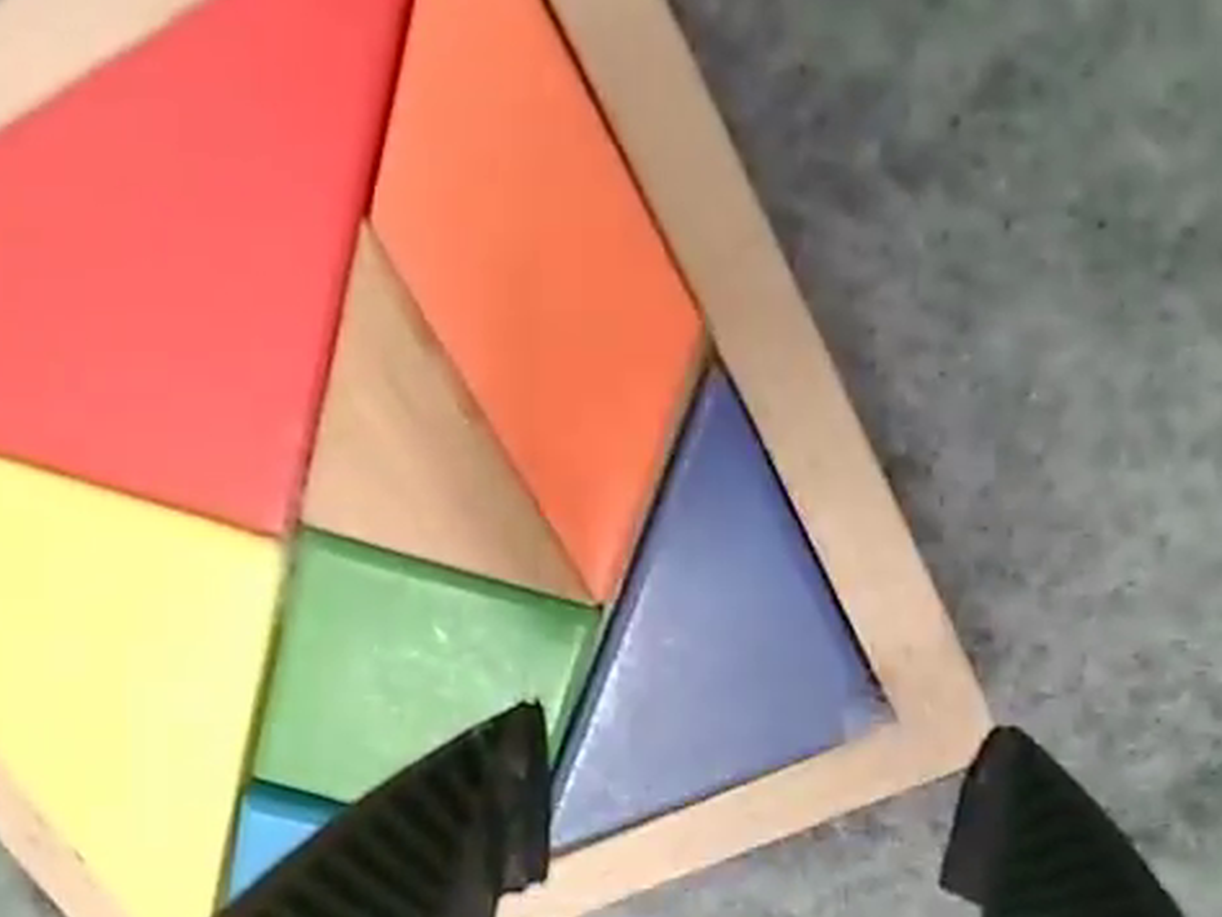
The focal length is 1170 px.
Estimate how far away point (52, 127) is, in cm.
12.3
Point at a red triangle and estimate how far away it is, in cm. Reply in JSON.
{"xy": [133, 249], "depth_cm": 12.7}
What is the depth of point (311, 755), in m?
0.155
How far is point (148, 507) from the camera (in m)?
0.140
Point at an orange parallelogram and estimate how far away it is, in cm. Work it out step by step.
Location: (546, 249)
Opposite edges: (412, 20), (648, 497)
Size in pixels = √((648 − 412)² + (497 − 20)²) = 532 px
Physical size ≈ 5.5 cm
Depth = focal length × physical size ÷ size in pixels = 1170 × 5.5 ÷ 532 = 12.1 cm
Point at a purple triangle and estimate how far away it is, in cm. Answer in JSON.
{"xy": [714, 636], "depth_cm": 14.5}
